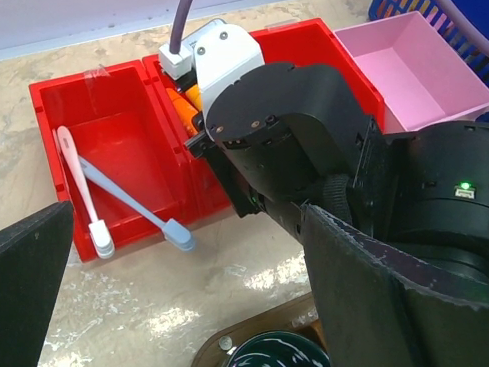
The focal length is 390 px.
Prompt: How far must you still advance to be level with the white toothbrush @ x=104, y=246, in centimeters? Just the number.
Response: 8.0

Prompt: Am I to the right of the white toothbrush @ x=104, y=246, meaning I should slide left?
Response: Yep

